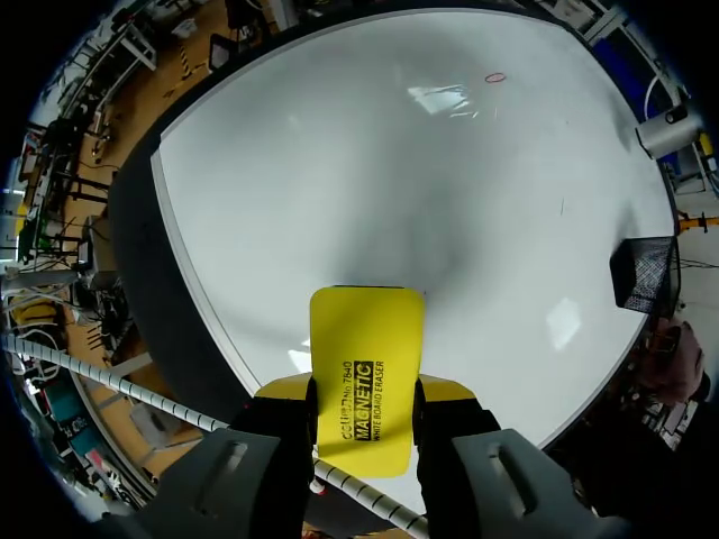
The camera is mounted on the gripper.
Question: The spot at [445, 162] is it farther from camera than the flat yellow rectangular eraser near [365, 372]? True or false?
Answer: true

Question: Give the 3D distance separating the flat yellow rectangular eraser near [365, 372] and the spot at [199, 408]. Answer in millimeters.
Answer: ~231 millimeters

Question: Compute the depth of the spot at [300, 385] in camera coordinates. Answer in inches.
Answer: ~3.3 inches

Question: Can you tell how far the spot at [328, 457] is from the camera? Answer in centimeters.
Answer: ~8.8 centimeters

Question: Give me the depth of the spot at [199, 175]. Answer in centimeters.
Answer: ~17.0 centimeters

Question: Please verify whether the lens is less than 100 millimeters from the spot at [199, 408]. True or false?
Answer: false

